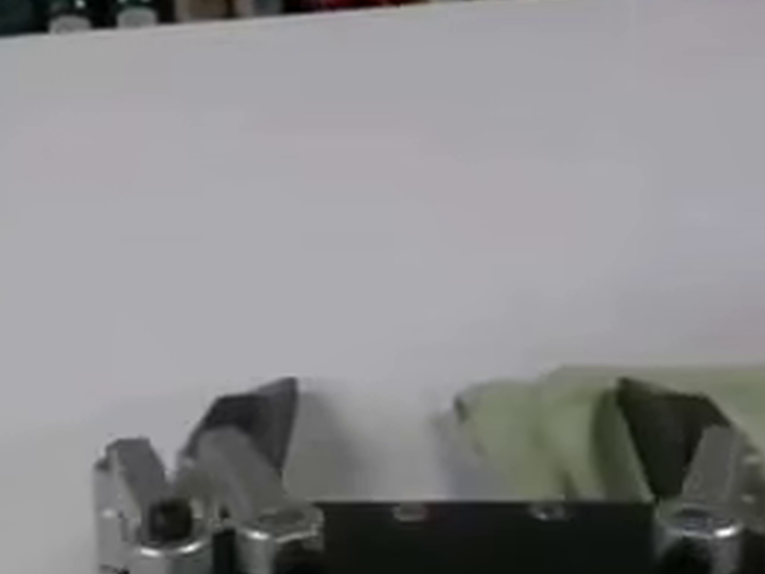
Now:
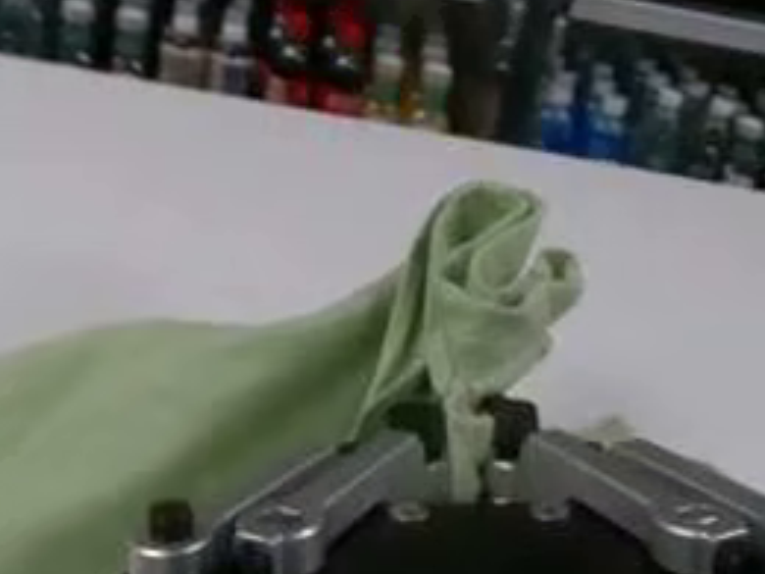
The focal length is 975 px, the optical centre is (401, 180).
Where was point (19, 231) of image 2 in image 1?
[357, 362]
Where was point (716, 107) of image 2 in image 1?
out of view
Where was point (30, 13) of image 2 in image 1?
out of view
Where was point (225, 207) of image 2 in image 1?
[618, 201]
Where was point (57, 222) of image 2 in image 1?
[405, 321]
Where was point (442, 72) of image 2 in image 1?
out of view
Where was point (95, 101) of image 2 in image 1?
[294, 75]
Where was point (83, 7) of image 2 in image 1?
out of view
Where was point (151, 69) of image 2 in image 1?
out of view
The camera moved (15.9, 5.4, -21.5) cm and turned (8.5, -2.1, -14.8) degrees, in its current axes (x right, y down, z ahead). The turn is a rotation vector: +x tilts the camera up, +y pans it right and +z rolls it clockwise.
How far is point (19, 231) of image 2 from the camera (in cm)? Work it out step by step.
In image 1: (357, 362)
Lens distortion: small
Without the rotation = (357, 362) rotated by (-8.5, 2.1, 14.8) degrees = (326, 501)
Parallax in x = 326 - 19 = 307 px
Pixels from centre = 326 - 401 = -75 px
Depth = (focal length · move right - pixels from centre · move ahead) / parallax = (975 · 15.9 - (-75) · (-21.5)) / 307 = (15502.5 - 1612.5) / 307 = 13890 / 307 = 45.2 cm
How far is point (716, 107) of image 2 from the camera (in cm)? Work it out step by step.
In image 1: out of view, so can't triangulate
Estimated depth ≈ 142.5 cm
